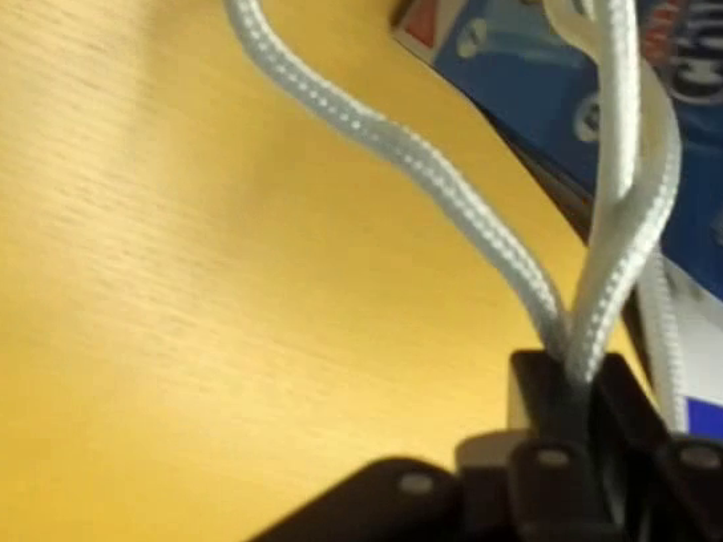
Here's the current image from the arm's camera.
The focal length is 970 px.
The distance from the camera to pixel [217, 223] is 0.420m.
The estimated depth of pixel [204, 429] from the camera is 0.473m.
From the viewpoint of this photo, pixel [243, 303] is 0.444m away.
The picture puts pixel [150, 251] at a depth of 0.417m.
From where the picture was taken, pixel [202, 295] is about 0.435m away.
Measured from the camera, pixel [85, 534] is 0.485m away.
